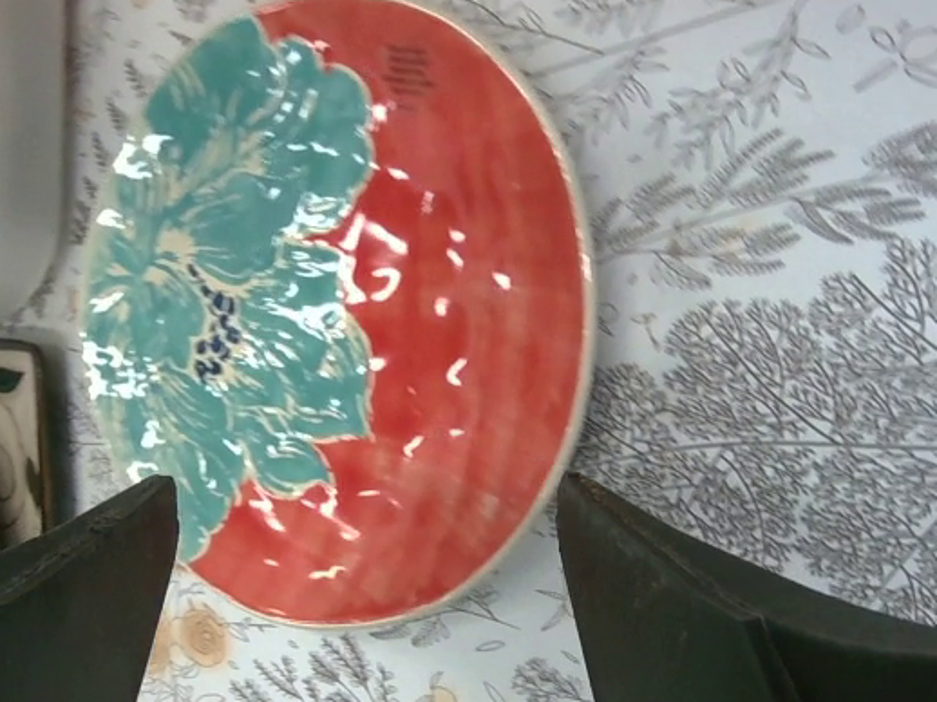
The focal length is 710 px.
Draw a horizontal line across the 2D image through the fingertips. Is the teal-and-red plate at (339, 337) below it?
no
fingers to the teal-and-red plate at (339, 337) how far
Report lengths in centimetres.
11.3
